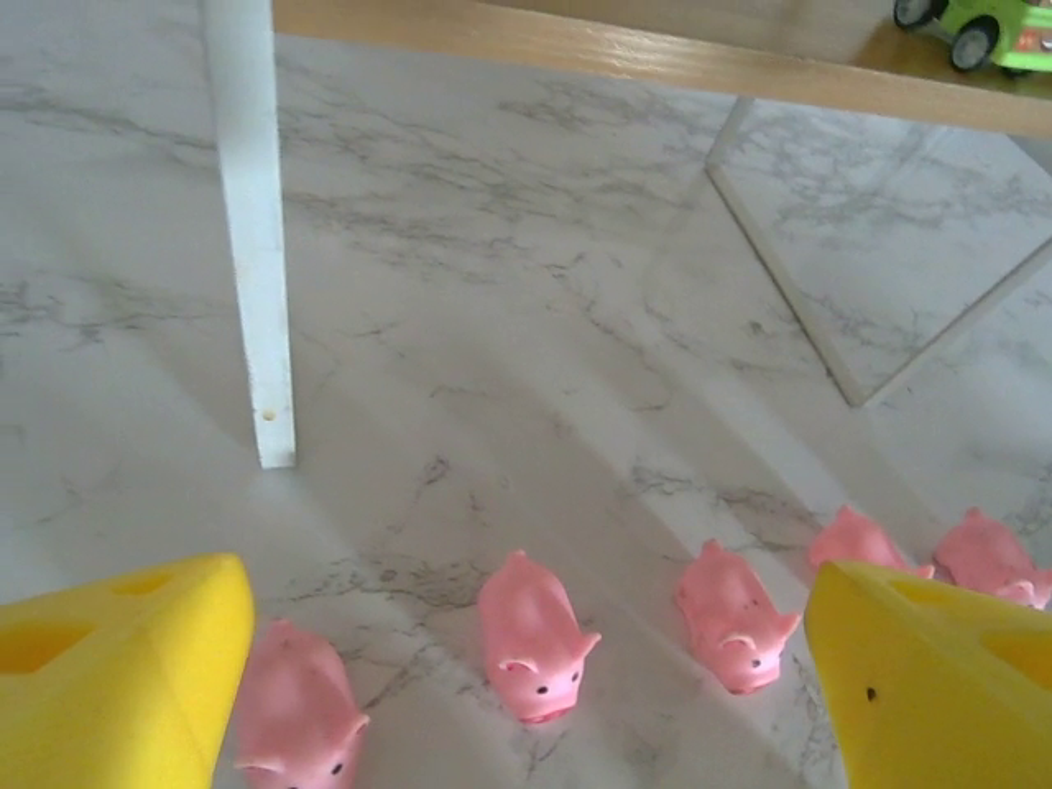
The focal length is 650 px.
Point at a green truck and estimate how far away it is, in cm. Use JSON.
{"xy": [1006, 33], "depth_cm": 16.8}
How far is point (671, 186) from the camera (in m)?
0.412
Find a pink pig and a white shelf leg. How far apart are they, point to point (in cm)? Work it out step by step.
Pink pig: pixel (535, 645), depth ≈ 19.0 cm
White shelf leg: pixel (239, 28), depth ≈ 11.3 cm
Difference across the image ≈ 14.9 cm
Depth difference = 19.0 - 11.3 = 7.7 cm
Total distance = sqrt(difference across the image^2 + depth difference^2) = sqrt(14.9^2 + 7.7^2) = 16.8 cm
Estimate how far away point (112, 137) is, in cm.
30.7
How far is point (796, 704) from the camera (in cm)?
22.7
